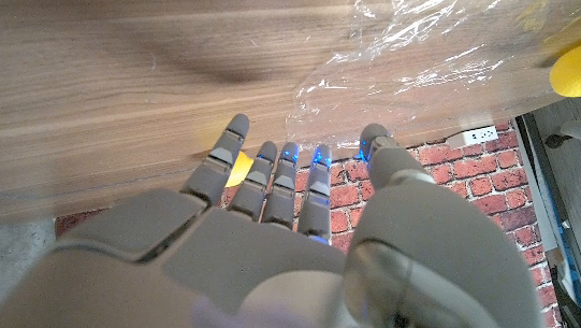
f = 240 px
sensor-to-pixel (35, 14) distance: 12.2cm.
camera proximity the wrap at (456, 30) vs pixel (555, 58): The wrap at (456, 30).
farther from lens, pixel (564, 201) or pixel (381, 25): Pixel (564, 201).
camera-to-pixel (49, 60) distance: 15.1cm.
measured depth of pixel (171, 84): 19.9cm.
dist the wrap at (456, 30) to pixel (52, 119): 35.9cm.
range to pixel (52, 119): 21.2cm.
